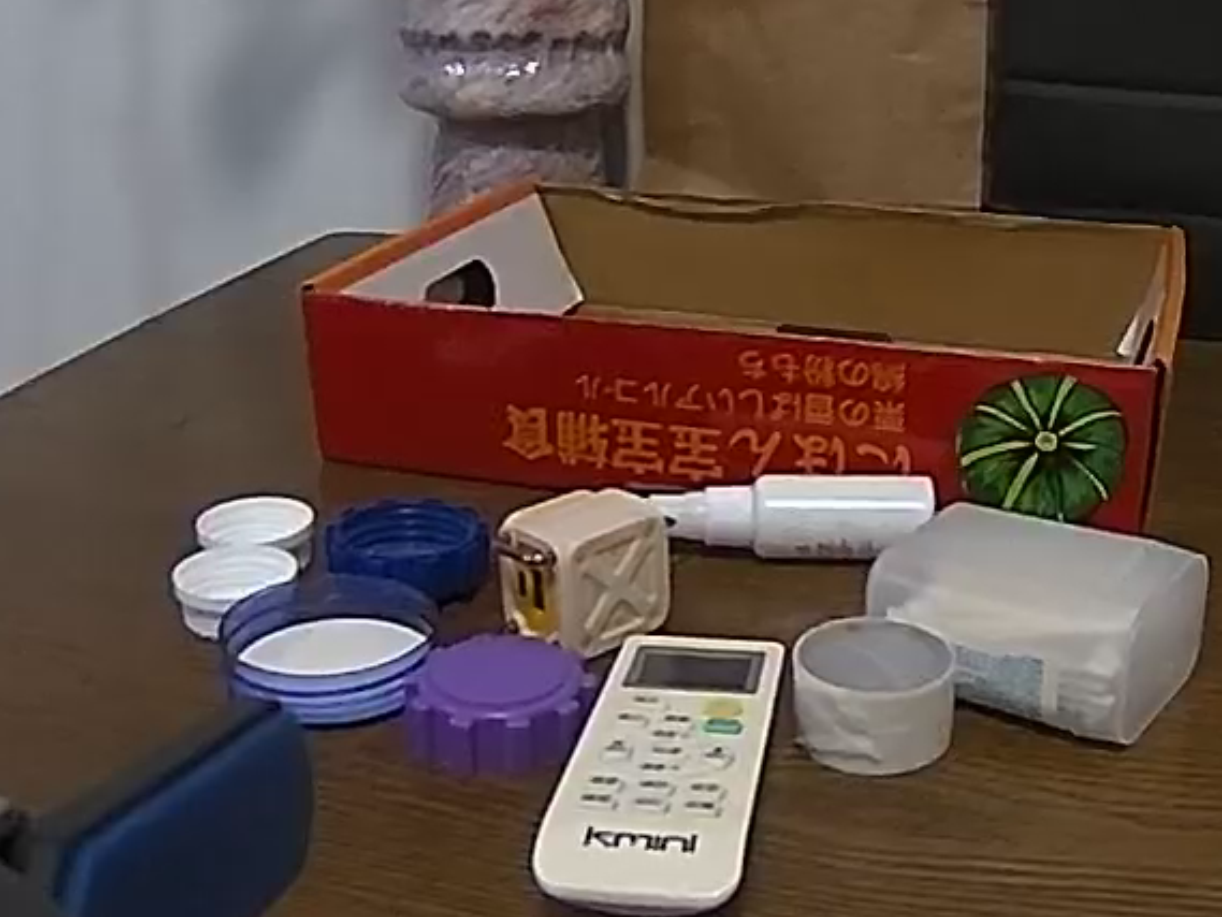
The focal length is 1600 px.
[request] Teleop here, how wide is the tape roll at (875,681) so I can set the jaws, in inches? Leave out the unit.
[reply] 1.7
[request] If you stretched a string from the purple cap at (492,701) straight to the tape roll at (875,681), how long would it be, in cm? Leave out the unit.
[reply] 10.5
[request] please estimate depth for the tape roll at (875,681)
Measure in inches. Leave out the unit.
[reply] 17.1
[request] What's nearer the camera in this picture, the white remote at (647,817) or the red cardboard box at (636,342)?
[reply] white remote
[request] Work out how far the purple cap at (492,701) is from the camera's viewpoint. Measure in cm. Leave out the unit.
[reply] 41.5
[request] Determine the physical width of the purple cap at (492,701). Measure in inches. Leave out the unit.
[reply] 2.0
